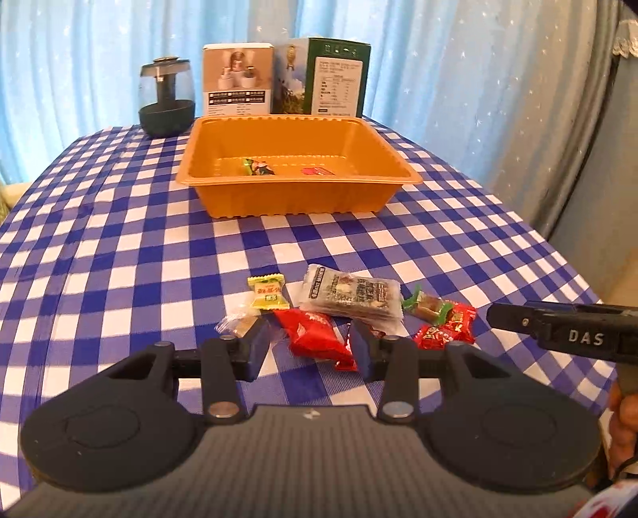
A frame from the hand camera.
nearest pick (the spot at column 144, row 54, the spot at column 532, row 324)	spot at column 532, row 324
Euclidean the spot at column 417, row 97–the spot at column 144, row 54 (millimeters)	843
measured depth of the spot at column 111, row 336 (millimeters)	200
nearer to lens (the spot at column 336, row 73 / the spot at column 289, row 187)	spot at column 289, row 187
the spot at column 309, row 346 z-depth (millimeters)	189
the spot at column 417, row 97 depth (from camera) (millimeters)	808
